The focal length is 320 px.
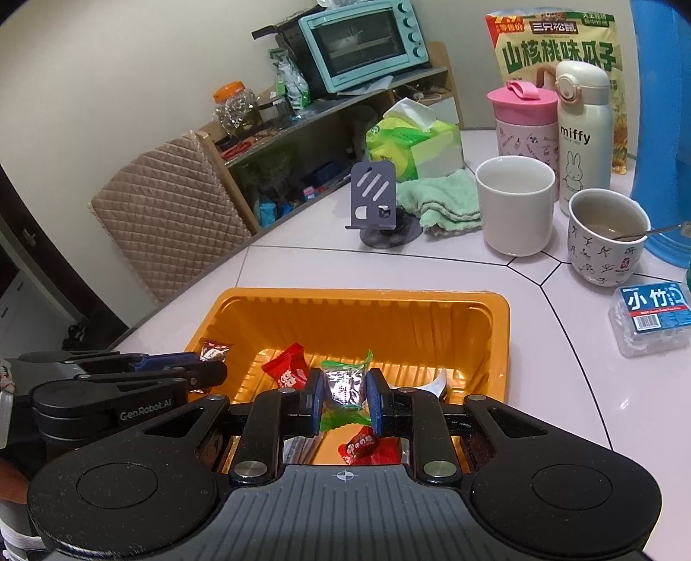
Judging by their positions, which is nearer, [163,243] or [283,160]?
[163,243]

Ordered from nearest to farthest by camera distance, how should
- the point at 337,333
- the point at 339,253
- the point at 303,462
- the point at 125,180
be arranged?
the point at 303,462 → the point at 337,333 → the point at 339,253 → the point at 125,180

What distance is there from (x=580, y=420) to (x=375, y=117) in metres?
1.105

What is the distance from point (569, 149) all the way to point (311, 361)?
35.6 centimetres

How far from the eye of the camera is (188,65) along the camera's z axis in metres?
0.850

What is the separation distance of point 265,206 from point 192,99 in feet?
1.742

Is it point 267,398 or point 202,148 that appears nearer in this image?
point 267,398

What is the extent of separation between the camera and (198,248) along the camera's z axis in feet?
3.326

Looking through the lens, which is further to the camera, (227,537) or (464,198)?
(464,198)

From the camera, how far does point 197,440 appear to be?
6.4 centimetres

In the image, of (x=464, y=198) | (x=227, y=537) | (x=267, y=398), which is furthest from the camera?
(x=464, y=198)

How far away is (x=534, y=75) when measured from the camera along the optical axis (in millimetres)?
309

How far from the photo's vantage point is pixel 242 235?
1.057 m

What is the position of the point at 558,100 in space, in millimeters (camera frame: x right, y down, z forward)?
(228, -212, 240)

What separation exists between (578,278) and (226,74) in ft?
4.124

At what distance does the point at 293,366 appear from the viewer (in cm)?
26.9

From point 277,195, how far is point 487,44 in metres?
0.970

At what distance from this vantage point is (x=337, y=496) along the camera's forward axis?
0.050 meters

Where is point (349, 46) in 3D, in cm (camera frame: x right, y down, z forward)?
(1.6, -85.0, 84.7)

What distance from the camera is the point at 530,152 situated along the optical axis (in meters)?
0.303

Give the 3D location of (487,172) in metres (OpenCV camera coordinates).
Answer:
(0.149, -0.131, 0.296)

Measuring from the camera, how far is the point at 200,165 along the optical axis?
0.888m
